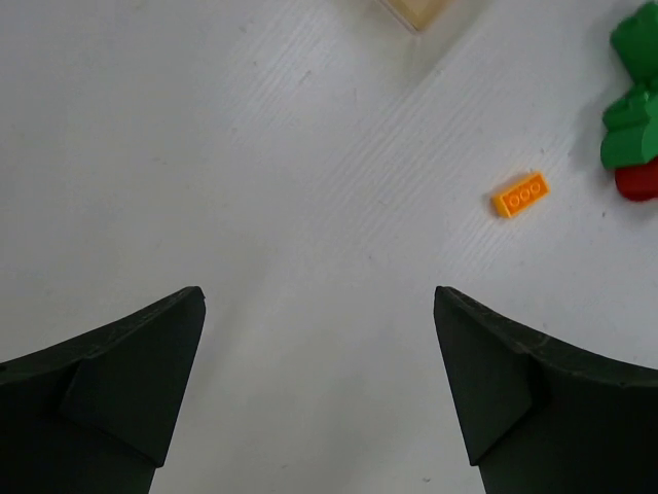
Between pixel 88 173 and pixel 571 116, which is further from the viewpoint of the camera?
pixel 571 116

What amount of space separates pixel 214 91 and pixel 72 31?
8.1 centimetres

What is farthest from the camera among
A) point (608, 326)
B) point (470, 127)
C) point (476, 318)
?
point (608, 326)

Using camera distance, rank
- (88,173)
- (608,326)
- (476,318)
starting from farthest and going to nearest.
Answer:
(608,326) > (88,173) > (476,318)

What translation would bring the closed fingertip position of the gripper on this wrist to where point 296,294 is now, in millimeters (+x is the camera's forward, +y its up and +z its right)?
(101, -10, -16)

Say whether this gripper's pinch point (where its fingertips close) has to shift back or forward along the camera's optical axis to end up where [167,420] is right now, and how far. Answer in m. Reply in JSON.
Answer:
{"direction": "back", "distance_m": 0.029}

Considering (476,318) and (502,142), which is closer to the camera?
(476,318)

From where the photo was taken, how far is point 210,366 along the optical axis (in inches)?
9.77

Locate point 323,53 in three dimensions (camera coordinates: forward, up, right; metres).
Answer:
(0.237, 0.118, -0.005)

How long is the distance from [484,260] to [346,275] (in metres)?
0.09

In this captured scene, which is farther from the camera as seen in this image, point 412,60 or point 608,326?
point 608,326

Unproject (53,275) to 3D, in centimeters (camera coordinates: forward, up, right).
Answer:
(23.1, -1.3, -16.1)

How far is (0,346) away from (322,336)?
188mm

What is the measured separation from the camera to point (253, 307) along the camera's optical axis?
0.25 meters

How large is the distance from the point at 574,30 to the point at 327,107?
0.17 m

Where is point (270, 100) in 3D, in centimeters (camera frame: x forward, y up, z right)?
(23.6, 9.0, -3.6)

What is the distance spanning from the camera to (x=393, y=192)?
9.88 inches

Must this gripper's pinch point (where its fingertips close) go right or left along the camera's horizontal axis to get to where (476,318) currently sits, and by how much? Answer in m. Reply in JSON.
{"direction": "right", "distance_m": 0.045}

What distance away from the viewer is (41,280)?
0.757ft

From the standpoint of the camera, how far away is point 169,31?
22.5cm

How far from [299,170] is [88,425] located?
184mm

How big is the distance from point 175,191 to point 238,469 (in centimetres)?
18.0

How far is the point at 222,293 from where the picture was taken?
0.24 metres

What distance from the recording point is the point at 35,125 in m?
0.22

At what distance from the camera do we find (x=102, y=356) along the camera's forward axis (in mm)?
87

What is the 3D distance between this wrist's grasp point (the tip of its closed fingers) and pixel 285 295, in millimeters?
103

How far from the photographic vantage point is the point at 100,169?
228 mm
